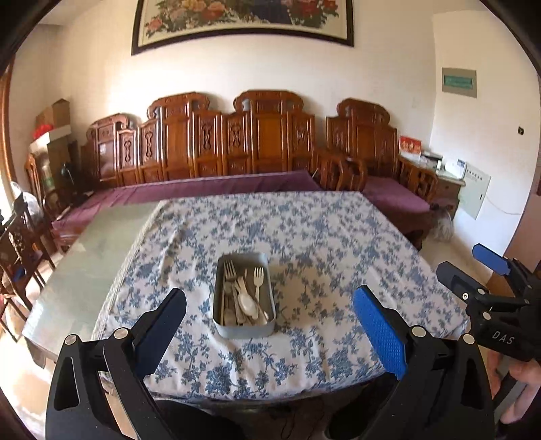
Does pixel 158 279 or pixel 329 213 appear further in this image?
pixel 329 213

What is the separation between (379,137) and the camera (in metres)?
1.491

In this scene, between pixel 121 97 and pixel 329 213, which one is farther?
pixel 121 97

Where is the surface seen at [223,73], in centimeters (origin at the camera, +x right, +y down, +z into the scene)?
(-35.2, -117.9, 120.9)

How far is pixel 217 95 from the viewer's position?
4.261ft

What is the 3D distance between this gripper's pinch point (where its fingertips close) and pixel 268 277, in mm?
357

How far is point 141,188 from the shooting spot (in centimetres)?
133.6

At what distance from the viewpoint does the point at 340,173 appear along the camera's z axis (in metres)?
1.032

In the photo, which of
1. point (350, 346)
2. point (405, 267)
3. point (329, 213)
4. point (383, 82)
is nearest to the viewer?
point (350, 346)

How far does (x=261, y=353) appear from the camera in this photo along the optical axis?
1.158 ft

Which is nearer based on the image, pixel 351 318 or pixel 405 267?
pixel 351 318

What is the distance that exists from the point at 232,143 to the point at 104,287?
4.227 feet

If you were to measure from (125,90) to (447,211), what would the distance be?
2996 millimetres

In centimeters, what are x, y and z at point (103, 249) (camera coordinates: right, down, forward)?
(-61.3, 7.1, 58.3)

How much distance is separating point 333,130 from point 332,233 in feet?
3.757

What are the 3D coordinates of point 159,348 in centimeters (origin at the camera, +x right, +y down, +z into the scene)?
(-5.3, 5.7, 7.7)

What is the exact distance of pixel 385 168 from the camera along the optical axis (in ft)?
5.186

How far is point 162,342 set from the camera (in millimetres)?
82

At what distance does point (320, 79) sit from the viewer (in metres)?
1.287

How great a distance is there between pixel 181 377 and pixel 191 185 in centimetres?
124.8

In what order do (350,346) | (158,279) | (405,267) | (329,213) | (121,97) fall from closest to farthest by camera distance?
(350,346) → (158,279) → (405,267) → (329,213) → (121,97)

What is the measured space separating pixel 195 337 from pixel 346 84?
6.124ft

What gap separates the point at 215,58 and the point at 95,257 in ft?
5.016

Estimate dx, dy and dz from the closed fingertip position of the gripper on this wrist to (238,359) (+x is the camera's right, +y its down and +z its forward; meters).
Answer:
(-0.059, 0.210, 0.208)

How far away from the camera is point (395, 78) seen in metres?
1.247

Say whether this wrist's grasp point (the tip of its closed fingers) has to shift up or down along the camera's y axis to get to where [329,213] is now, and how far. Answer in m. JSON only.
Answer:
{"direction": "up", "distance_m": 0.101}

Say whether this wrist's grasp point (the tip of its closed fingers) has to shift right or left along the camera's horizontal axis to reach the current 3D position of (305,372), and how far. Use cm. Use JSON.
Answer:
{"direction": "right", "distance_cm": 6.6}
